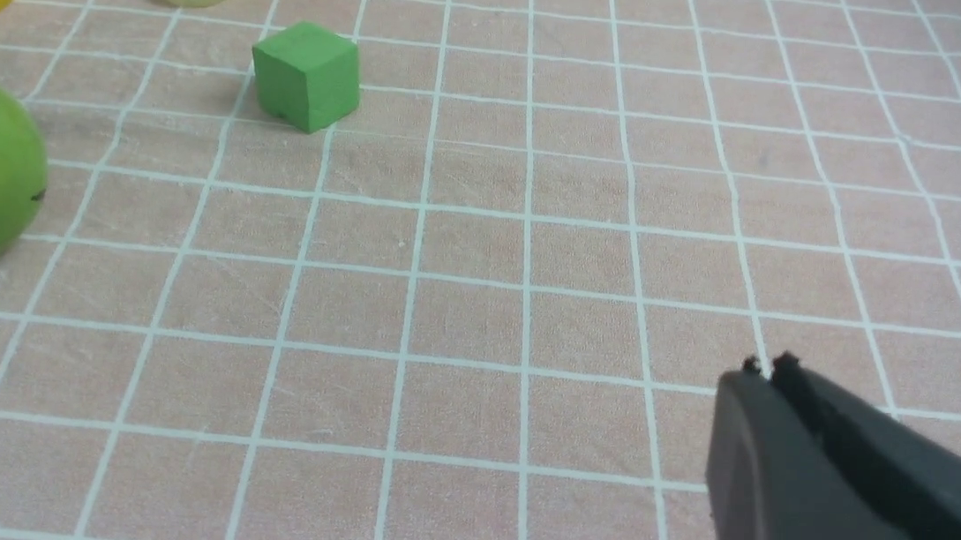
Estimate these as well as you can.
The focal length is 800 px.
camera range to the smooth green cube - 35.5 cm
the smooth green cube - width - 4.8 cm
